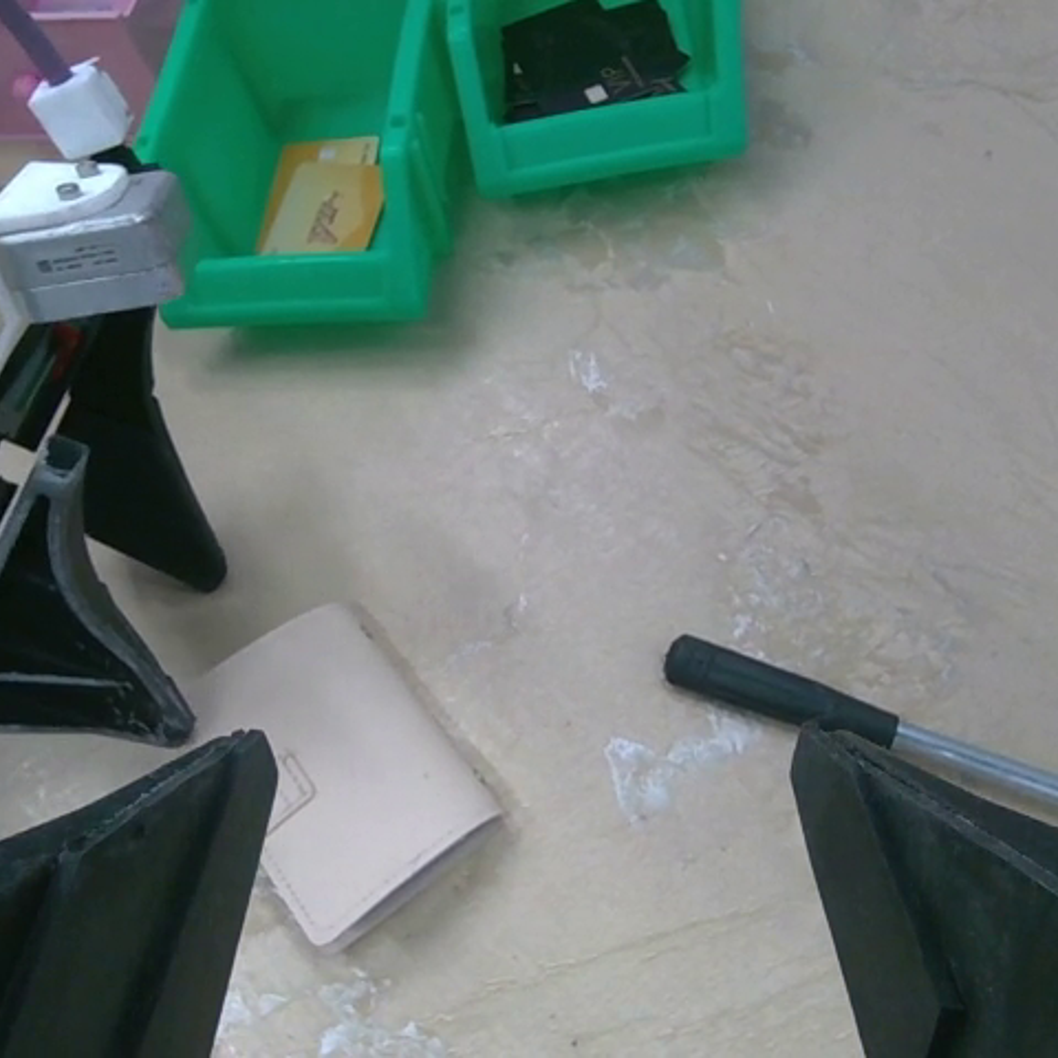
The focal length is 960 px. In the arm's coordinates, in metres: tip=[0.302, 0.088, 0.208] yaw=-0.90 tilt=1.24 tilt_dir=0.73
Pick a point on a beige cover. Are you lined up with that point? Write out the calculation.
Beige cover: pixel (389, 810)
Going straight down, the gripper lands at: (624, 927)
Error right in the image ≈ -0.074 m
Error up in the image ≈ 0.036 m
Image right, in the arm's axes = (cos(yaw), sin(yaw)) = (cos(-0.90), sin(-0.90)) = (0.622, -0.783)
Image up, in the arm's axes = (-sin(yaw), cos(yaw)) = (0.783, 0.622)
Move = error right × image right + error up × image up = -0.074 × (0.622, -0.783) + 0.036 × (0.783, 0.622) = (-0.018, 0.080) m
Target = tip + move = (0.302, 0.088) + (-0.018, 0.080) = (0.284, 0.168) m
Distance to move = √((-0.018)² + 0.080²) = 0.082 m
Lined up (within 0.02 m)? 0.082 ≥ 0.02, so no
